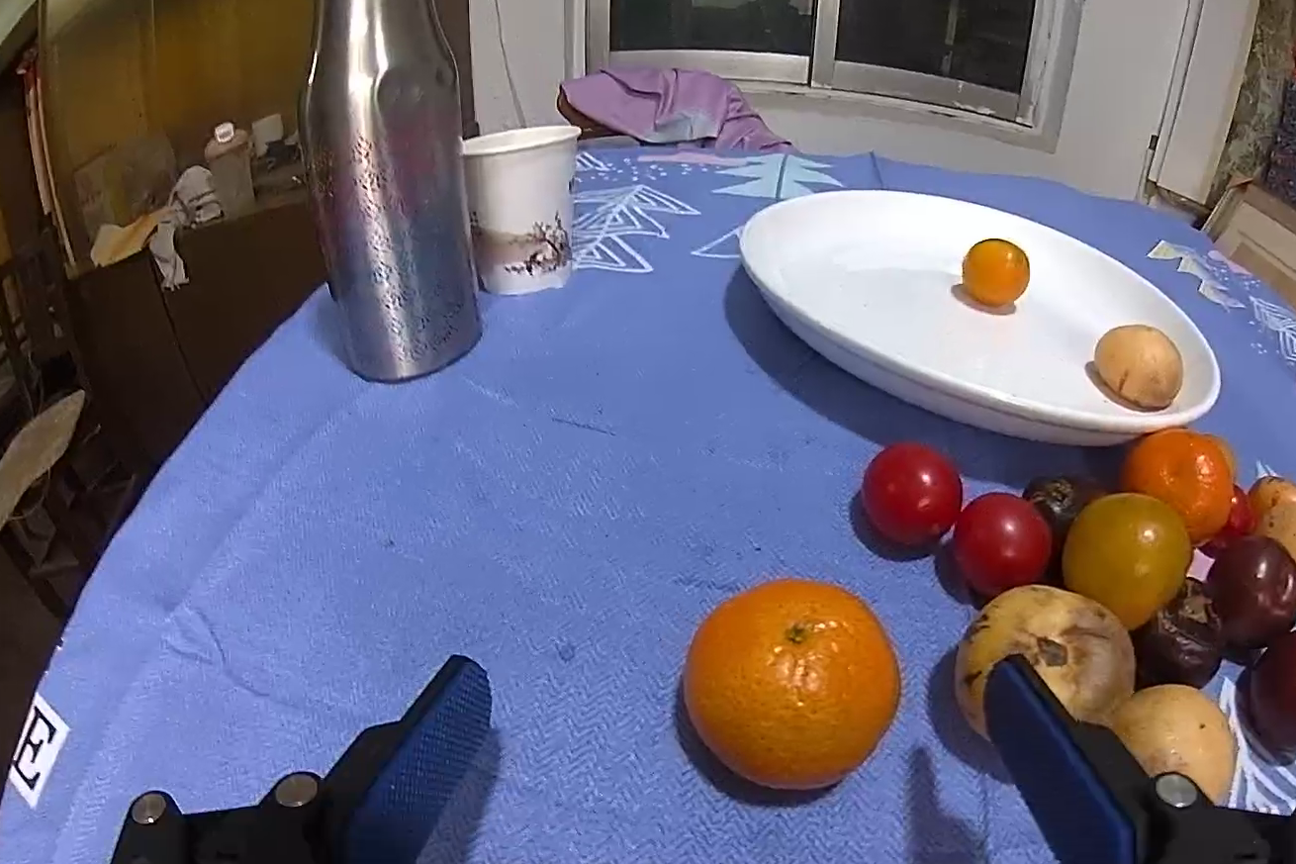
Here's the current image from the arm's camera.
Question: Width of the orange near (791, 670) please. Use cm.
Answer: About 4.4 cm.

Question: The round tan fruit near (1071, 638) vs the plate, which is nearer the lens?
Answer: The round tan fruit.

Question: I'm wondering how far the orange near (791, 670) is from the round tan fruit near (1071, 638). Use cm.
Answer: About 6.7 cm.

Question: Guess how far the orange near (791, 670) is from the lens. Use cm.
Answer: About 11.3 cm.

